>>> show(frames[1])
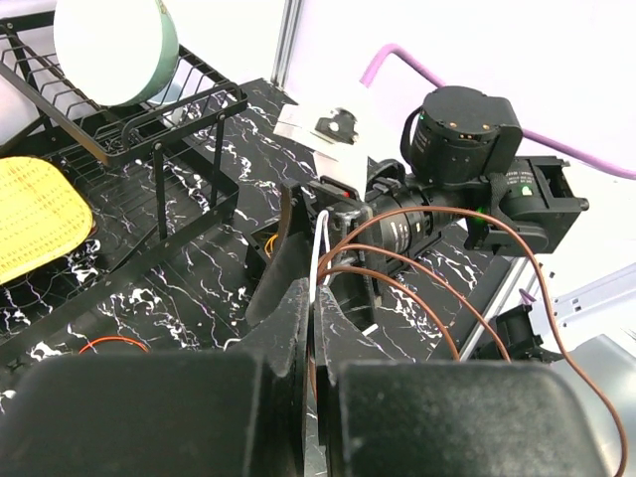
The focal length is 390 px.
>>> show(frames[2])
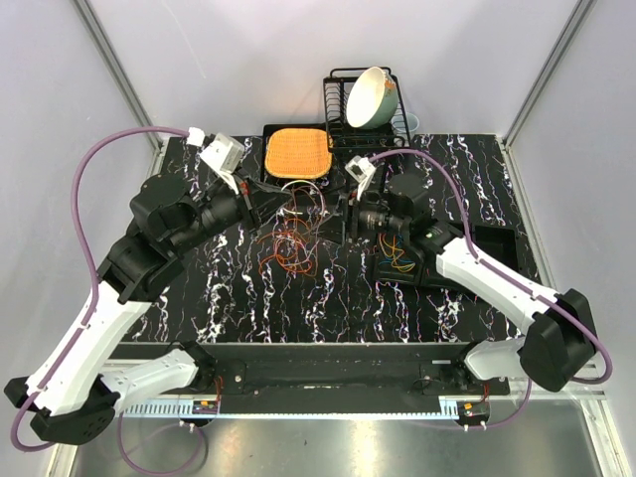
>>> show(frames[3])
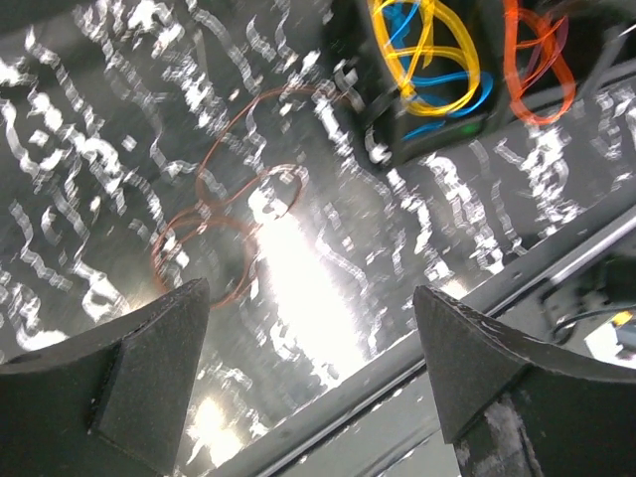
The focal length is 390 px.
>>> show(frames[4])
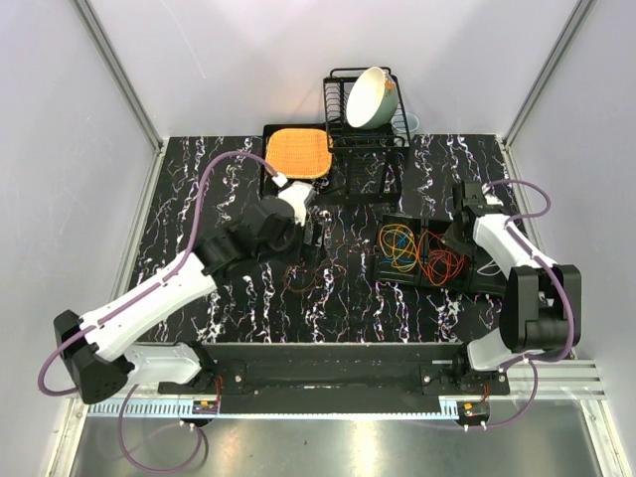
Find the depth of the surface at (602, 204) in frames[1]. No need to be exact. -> approx. 70 cm
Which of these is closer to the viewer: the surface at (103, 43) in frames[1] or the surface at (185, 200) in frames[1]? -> the surface at (103, 43) in frames[1]
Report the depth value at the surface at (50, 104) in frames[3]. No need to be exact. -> approx. 32 cm
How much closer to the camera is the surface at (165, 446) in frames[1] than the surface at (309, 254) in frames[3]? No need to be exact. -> 34 cm
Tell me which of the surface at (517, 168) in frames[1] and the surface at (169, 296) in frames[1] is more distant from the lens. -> the surface at (169, 296) in frames[1]
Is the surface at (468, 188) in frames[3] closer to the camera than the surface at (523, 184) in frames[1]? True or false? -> false
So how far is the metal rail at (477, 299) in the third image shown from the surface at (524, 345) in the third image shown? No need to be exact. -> approx. 36 cm
